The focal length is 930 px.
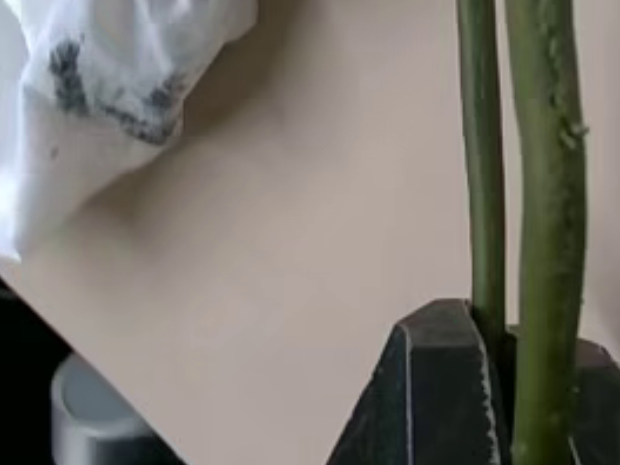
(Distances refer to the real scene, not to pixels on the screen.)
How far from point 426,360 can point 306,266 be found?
85 millimetres

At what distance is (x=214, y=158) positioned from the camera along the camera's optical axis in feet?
0.58

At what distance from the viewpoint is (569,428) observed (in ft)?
0.21

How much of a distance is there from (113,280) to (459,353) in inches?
5.81

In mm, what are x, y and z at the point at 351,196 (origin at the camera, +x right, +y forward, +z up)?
(7, 150, 6)

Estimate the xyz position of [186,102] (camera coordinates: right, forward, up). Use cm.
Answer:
(-2.4, 18.7, 2.5)

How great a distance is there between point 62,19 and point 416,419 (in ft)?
0.38

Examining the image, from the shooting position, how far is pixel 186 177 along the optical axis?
18.6 cm

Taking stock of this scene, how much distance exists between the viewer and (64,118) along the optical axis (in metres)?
0.18

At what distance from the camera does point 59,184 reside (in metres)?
0.19

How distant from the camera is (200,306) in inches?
7.38

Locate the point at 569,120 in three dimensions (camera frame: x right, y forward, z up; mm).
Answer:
(17, 59, 7)

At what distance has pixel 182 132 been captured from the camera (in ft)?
0.62

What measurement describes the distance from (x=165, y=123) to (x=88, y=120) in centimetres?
1.6

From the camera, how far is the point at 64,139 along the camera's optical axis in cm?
18.2

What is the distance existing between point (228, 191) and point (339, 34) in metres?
0.04

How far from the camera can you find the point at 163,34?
153 mm
